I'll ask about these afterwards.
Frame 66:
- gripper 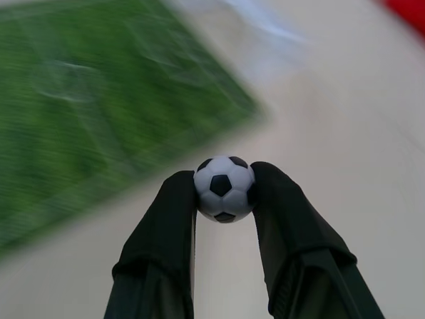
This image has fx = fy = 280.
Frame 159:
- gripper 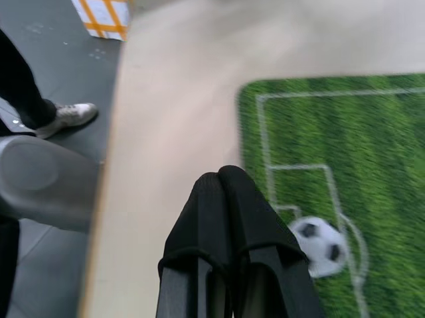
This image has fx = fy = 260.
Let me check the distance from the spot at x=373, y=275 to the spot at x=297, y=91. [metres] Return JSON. {"estimate_m": 0.104}
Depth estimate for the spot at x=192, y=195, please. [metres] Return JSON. {"estimate_m": 0.077}
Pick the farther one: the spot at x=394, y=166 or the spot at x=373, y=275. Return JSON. {"estimate": "spot at x=394, y=166"}
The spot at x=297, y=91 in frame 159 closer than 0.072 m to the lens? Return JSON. {"estimate": false}
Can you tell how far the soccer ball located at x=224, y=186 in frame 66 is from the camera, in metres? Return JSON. {"estimate_m": 0.084}
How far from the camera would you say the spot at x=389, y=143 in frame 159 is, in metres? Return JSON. {"estimate_m": 0.138}
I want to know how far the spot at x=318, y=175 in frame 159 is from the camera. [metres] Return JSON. {"estimate_m": 0.133}
